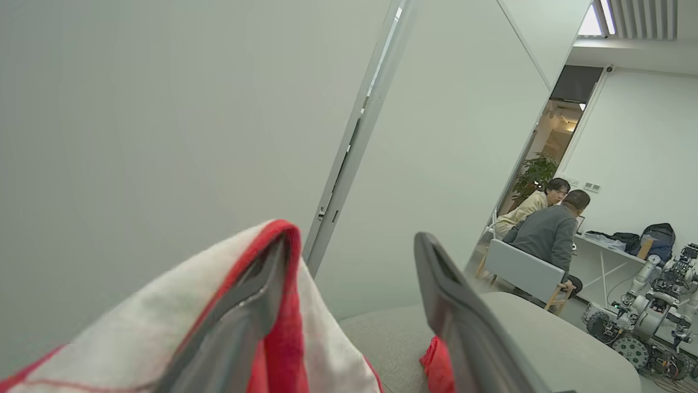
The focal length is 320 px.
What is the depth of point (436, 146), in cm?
99.5
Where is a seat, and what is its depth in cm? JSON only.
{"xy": [516, 266], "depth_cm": 264.9}
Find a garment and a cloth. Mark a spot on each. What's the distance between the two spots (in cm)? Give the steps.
Garment: at (504, 220), depth ≈ 325.4 cm
Cloth: at (542, 233), depth ≈ 259.8 cm
Difference in the image plane ≈ 11.6 cm
Depth difference = 325.4 - 259.8 = 65.6 cm
Distance = sqrt(difference in the image plane^2 + depth difference^2) = sqrt(11.6^2 + 65.6^2) = 66.6 cm
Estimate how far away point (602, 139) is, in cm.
352.6
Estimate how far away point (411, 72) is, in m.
0.800
